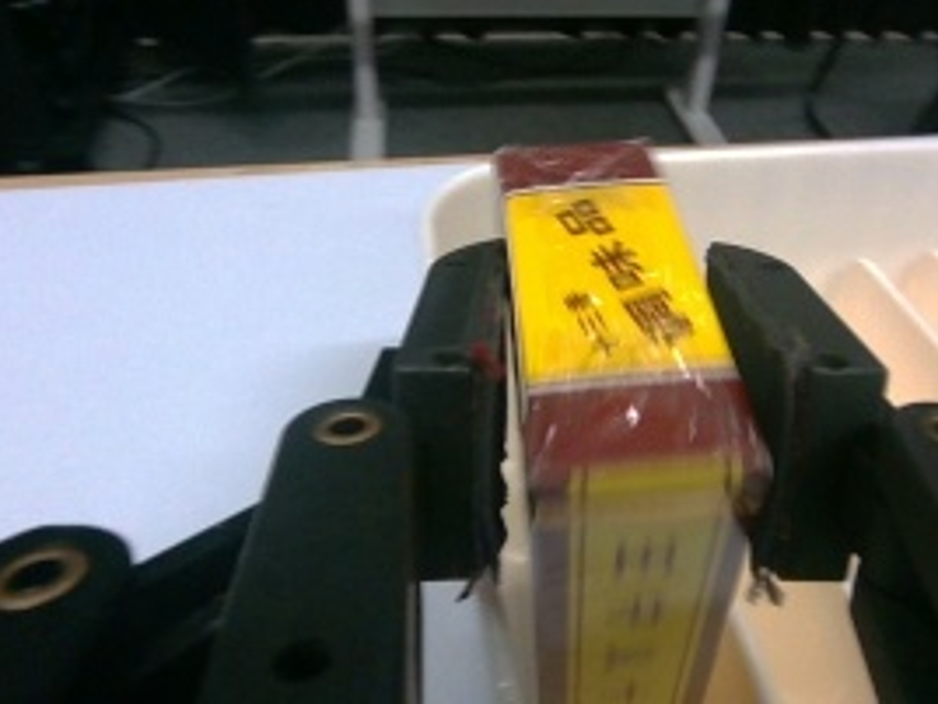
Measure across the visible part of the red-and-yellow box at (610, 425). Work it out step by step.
Actual span: about 2.0 cm
Edge pixels: (522, 433), (745, 415)
Span in the image = sqrt((745 - 522)^2 + (433 - 415)^2) = 224 px
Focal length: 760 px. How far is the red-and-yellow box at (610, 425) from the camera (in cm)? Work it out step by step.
Distance from the camera = focal length * actual span / span in the image = 760 * 2.0 / 224 = 6.8 cm
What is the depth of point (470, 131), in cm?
175.5
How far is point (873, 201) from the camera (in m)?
0.20
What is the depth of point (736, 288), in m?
0.08
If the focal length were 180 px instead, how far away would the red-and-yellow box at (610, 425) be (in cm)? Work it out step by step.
Distance from the camera = focal length * actual span / span in the image = 180 * 2.0 / 224 = 1.6 cm
